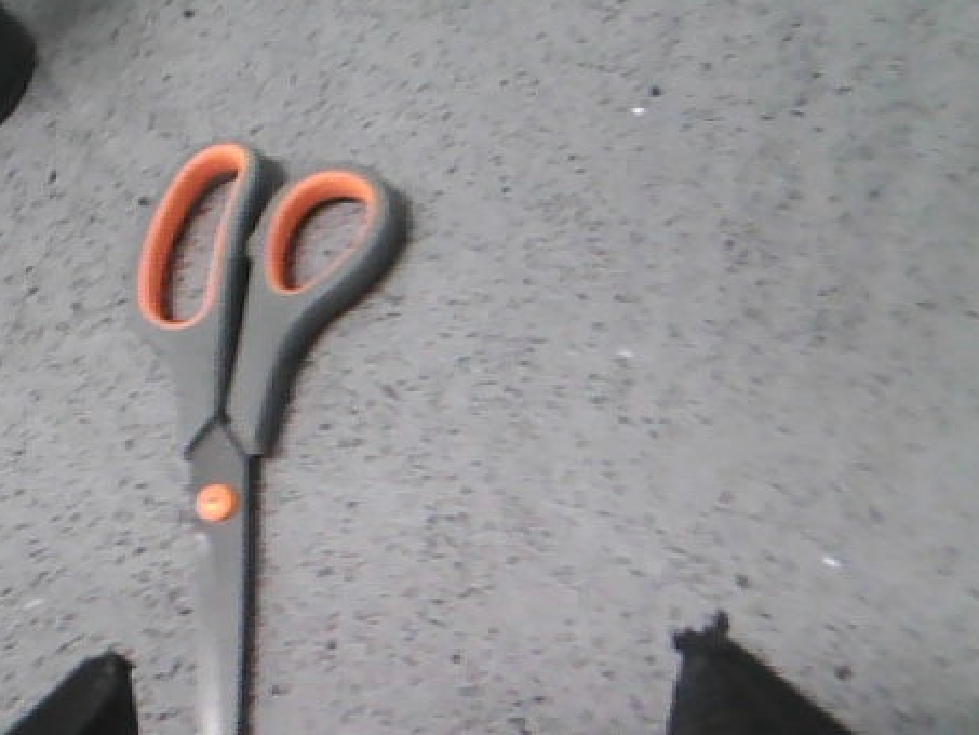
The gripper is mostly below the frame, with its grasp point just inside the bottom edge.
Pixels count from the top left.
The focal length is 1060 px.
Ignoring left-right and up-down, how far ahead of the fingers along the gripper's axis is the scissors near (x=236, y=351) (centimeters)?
18
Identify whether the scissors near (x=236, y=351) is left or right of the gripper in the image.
left
